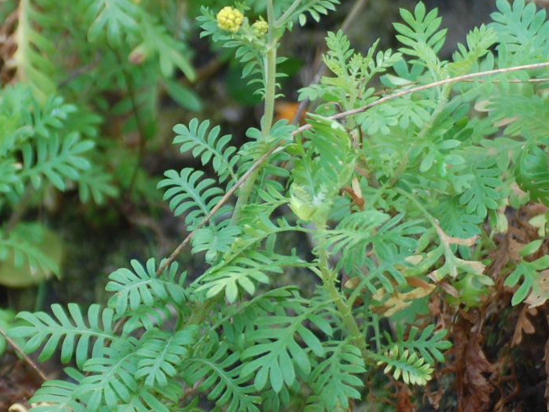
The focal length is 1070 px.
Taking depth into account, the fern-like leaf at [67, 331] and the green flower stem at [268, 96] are 12.3 cm apart.
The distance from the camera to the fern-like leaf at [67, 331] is 42.5 cm.
